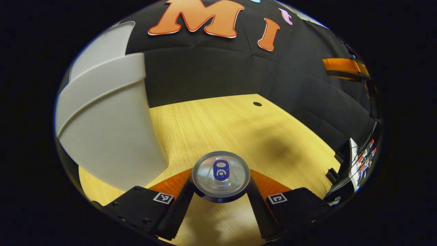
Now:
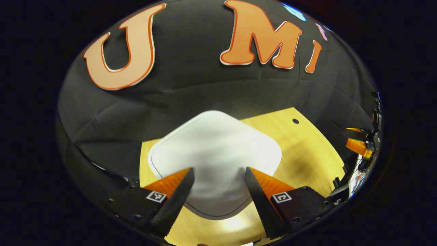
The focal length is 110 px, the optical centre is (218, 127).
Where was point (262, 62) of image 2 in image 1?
[191, 30]
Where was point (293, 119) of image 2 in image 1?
[253, 102]
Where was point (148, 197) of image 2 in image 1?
on the gripper
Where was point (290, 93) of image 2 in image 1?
[245, 71]
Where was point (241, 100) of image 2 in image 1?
[176, 71]
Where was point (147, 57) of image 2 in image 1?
out of view
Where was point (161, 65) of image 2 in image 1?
out of view
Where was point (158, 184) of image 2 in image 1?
on the gripper
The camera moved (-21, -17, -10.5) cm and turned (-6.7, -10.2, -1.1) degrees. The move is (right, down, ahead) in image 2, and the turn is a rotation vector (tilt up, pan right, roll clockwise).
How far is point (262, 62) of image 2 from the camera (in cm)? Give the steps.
Match in image 1: (191, 30)
Lens distortion: too large to triangulate
Depth ≈ 30.2 cm
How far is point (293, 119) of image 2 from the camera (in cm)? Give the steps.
Match in image 1: (253, 102)
Lens distortion: too large to triangulate
Depth ≈ 67.9 cm
